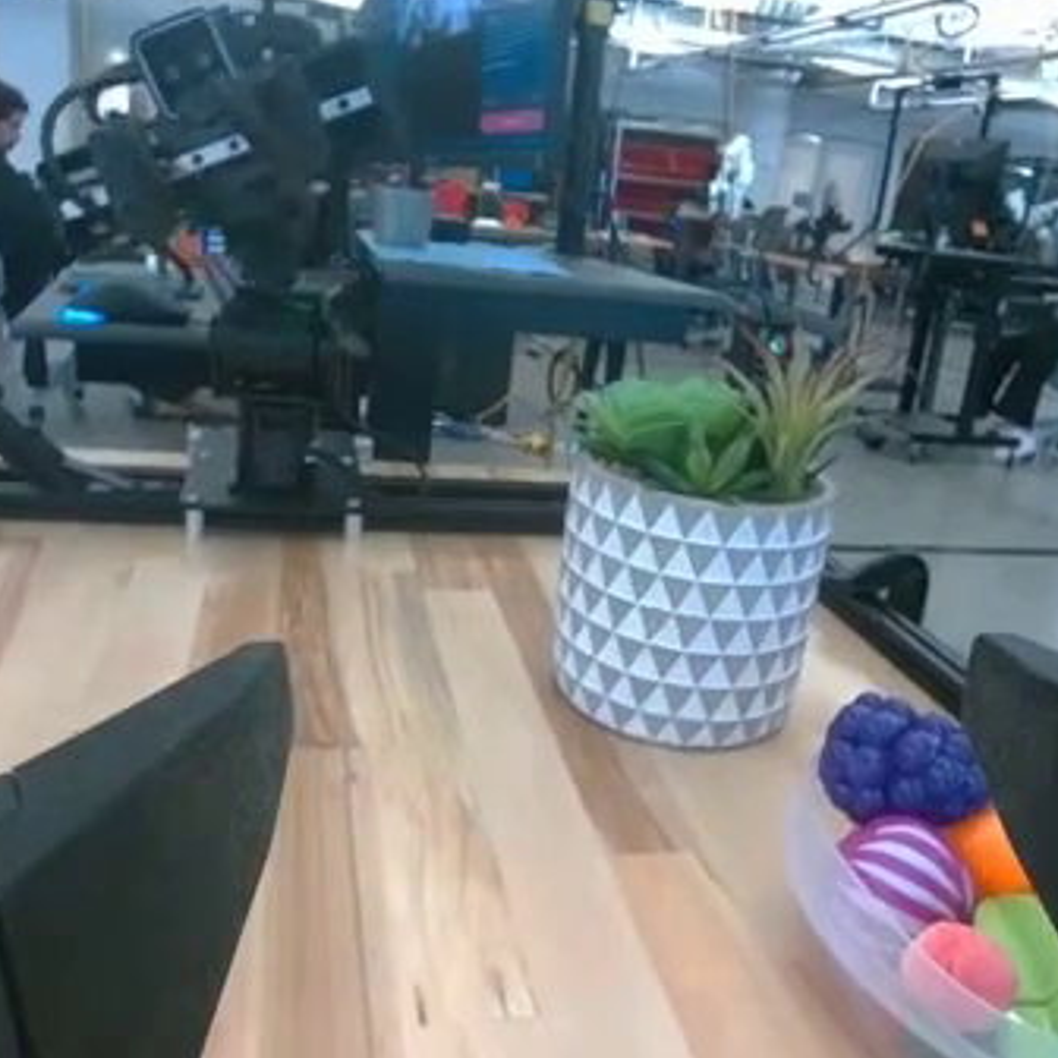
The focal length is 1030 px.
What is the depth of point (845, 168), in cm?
506.3
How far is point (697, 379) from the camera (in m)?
0.518
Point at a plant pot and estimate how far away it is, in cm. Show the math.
Pixel: (691, 571)
Edges: (561, 595), (811, 621)
Apparent span = √((811 − 561)² + (621 − 595)²) = 251 px
True span ≈ 12.1 cm
Depth = focal length × true span / apparent span = 1030 × 12.1 / 251 = 49.7 cm
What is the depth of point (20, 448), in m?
0.677
